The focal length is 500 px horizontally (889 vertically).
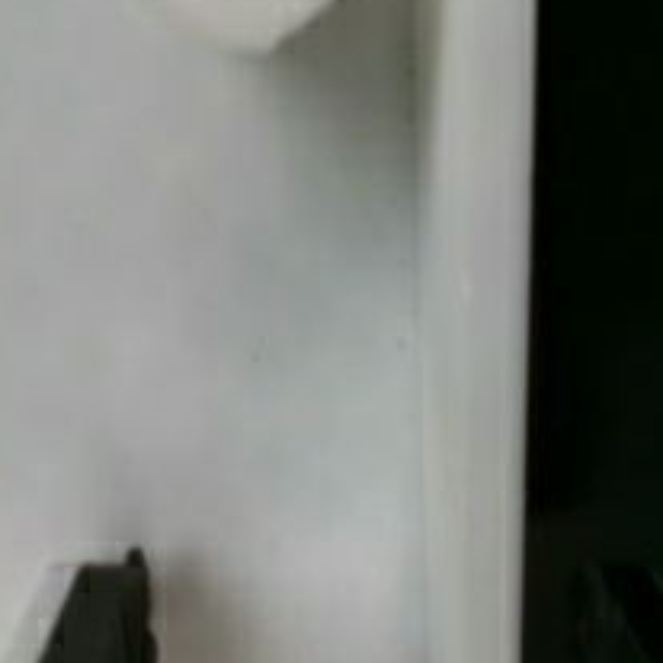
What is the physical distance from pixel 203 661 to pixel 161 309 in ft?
0.137

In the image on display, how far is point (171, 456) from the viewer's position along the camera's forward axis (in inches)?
3.72

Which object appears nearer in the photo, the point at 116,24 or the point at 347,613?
the point at 116,24

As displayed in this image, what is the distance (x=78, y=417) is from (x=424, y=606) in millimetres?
68

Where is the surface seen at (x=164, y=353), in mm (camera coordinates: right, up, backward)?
(-30, -2, -91)

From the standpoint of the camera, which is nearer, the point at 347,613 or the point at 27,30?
the point at 27,30

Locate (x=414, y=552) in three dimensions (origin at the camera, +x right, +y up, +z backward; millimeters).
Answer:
(16, -24, -98)

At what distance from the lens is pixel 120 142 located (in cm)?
8.4

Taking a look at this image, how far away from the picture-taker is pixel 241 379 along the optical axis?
92 mm

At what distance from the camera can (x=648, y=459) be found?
101 mm

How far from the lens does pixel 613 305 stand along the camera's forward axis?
0.081 metres

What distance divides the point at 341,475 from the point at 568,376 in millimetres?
41

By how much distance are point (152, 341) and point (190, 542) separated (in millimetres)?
24

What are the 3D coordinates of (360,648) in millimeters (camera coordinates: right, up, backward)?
(6, -36, -103)

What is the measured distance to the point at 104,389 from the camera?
9.2cm

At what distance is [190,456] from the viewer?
0.095 metres

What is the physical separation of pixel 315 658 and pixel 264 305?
0.043 meters

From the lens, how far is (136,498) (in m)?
0.096

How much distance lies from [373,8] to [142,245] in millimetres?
45

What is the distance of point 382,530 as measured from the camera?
99mm
